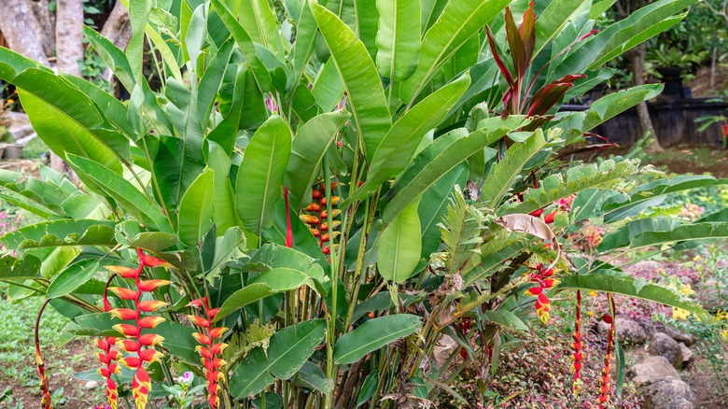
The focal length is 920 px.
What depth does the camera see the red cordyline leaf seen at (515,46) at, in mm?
2856mm.
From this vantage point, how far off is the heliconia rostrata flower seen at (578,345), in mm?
3080mm.
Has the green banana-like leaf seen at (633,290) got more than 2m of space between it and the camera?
Yes.
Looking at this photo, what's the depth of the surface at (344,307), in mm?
2889mm.
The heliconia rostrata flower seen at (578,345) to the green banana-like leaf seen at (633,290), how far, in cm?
31.7cm.
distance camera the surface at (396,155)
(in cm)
262.2cm.
